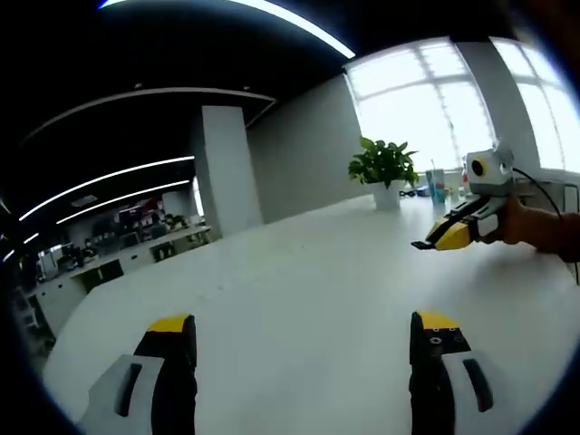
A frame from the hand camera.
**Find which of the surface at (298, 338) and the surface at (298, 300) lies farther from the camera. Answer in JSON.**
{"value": "surface at (298, 300)"}

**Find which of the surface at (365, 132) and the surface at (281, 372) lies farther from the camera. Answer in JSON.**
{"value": "surface at (365, 132)"}

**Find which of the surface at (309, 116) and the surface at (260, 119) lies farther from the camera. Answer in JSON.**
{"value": "surface at (260, 119)"}

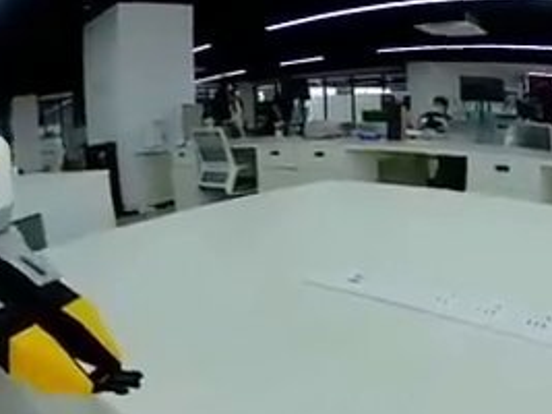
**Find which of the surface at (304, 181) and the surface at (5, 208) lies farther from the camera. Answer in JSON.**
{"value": "surface at (304, 181)"}

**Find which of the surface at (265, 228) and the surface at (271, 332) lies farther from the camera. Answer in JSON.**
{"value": "surface at (265, 228)"}

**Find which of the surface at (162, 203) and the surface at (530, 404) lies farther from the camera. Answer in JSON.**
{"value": "surface at (162, 203)"}

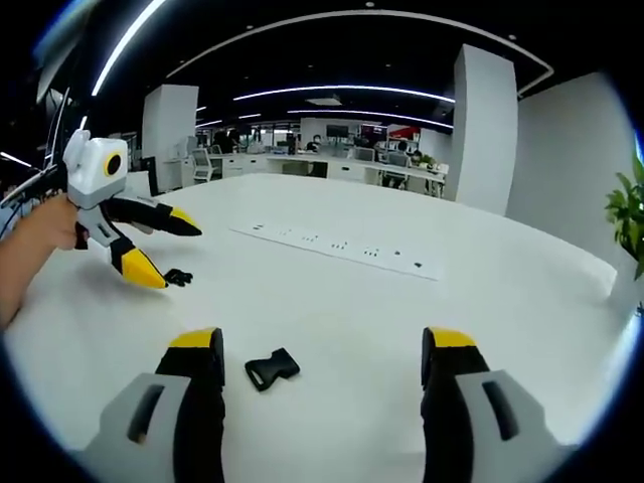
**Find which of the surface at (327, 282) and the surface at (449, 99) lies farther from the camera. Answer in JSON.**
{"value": "surface at (449, 99)"}

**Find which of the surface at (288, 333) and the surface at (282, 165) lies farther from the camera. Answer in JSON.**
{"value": "surface at (282, 165)"}

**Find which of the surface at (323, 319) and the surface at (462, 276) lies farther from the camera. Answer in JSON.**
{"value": "surface at (462, 276)"}

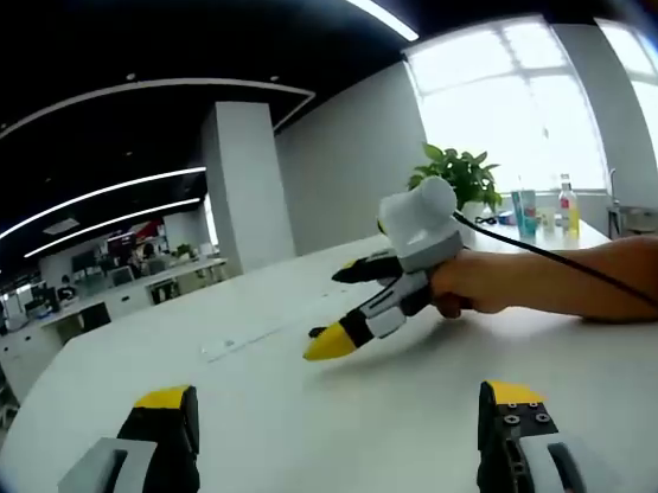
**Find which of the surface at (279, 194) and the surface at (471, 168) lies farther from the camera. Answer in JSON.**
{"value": "surface at (279, 194)"}

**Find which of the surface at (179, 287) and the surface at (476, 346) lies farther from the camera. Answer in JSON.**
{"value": "surface at (179, 287)"}

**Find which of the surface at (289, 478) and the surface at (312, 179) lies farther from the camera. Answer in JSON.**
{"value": "surface at (312, 179)"}

